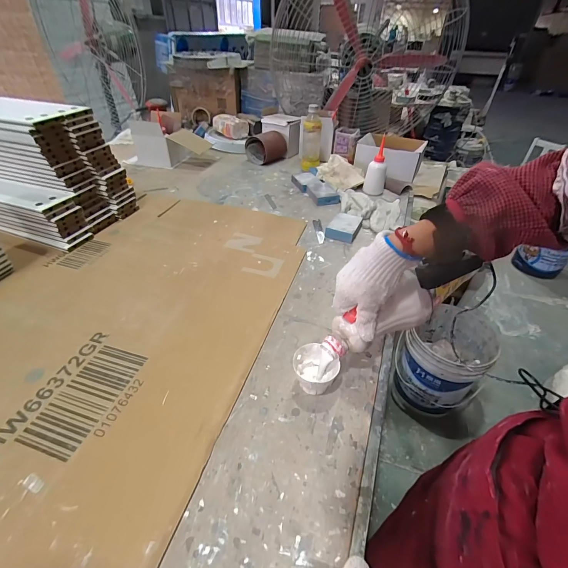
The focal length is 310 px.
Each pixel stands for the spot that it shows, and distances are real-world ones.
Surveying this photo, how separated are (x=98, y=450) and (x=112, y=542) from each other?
98 mm

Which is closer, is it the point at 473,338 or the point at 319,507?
the point at 319,507

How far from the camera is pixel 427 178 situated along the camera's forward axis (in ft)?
5.69

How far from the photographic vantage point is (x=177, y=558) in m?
0.30

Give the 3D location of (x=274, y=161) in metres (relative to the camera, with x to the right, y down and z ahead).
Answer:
(-0.036, -0.470, 1.186)

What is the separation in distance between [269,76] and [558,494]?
157.1cm

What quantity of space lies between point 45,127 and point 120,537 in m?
0.69

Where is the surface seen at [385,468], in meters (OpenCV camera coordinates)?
(0.358, 0.655, 1.094)

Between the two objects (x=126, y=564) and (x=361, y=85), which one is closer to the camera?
(x=126, y=564)

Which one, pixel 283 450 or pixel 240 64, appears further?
pixel 240 64

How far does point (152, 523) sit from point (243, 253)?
1.633 feet

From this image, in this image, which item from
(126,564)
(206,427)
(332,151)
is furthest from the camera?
(332,151)

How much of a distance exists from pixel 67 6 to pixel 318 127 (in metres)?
1.21

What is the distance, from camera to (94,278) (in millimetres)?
617

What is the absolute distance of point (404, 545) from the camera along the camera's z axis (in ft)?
1.35

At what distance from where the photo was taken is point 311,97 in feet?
4.45

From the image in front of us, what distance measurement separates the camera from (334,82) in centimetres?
141.7

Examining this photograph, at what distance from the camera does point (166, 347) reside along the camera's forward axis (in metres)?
0.48

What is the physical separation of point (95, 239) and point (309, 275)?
503 mm

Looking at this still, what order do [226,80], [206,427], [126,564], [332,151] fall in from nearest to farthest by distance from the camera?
[126,564] < [206,427] < [332,151] < [226,80]

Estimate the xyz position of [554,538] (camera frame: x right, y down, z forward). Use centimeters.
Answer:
(17.4, 16.4, 19.8)

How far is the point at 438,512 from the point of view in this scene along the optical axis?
35.9 centimetres

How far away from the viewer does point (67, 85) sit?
148.1 centimetres
